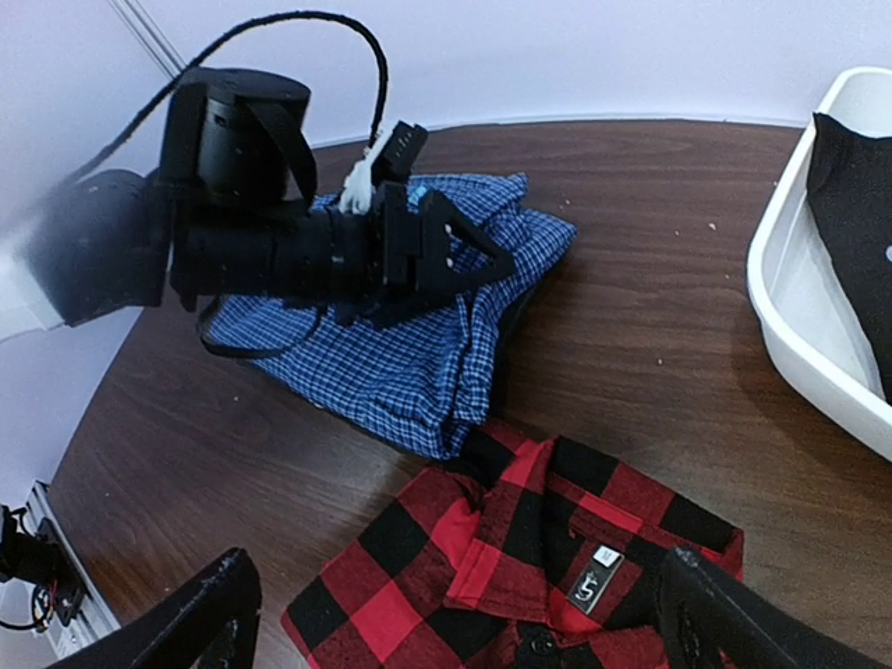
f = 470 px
- Assuming x increases rightward, does the small dark neck tag @ (593, 579) have a larger x-coordinate than the image's centre pixel?
- Yes
- To slide the small dark neck tag @ (593, 579) away from the centre of the photo, which side of it should you push on, left or right?
- Left
